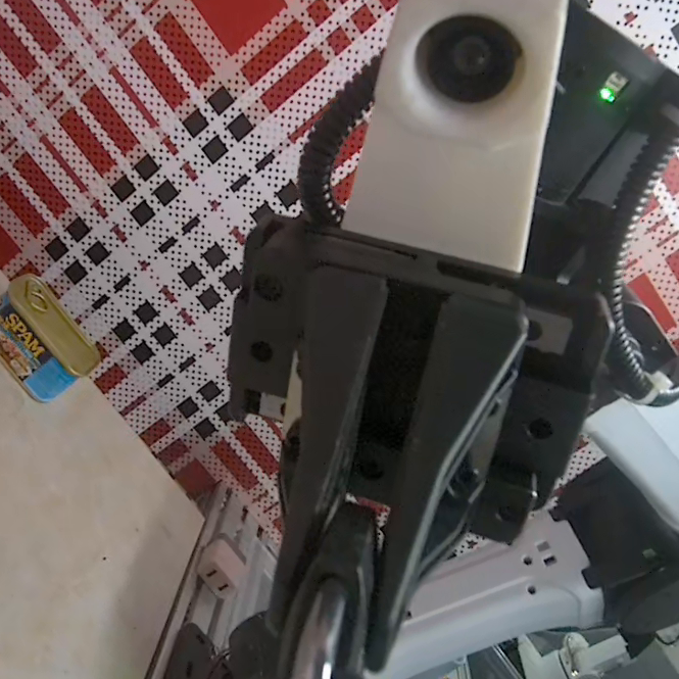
<question>If the robot visits the Spam can @ (40, 340) first and then the shackle @ (323, 631), which way does it travel between them, left or right?
A: right
B: left</question>
<answer>A: right</answer>
<question>Of the shackle @ (323, 631) or the Spam can @ (40, 340), which would a left-moving sweep hit last?
A: the shackle
B: the Spam can</question>
<answer>B: the Spam can</answer>
